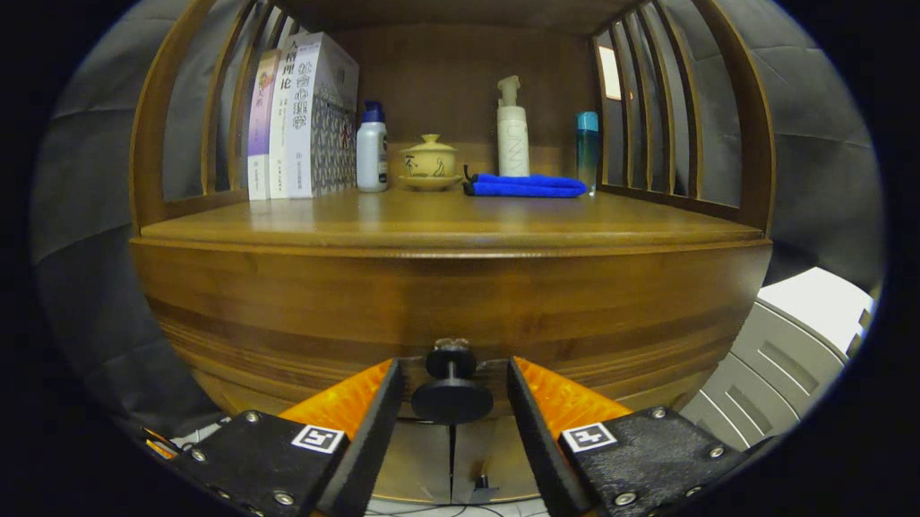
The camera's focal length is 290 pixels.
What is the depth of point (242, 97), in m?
0.248
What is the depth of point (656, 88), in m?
0.265
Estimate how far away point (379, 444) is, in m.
0.079
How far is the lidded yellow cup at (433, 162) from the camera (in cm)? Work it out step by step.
Actual span ≈ 6.8 cm
Edges: (402, 162), (457, 162)
Span in the image = 457 - 402 = 55 px
Depth = focal length × actual span / span in the image = 290 × 6.8 / 55 = 35.9 cm
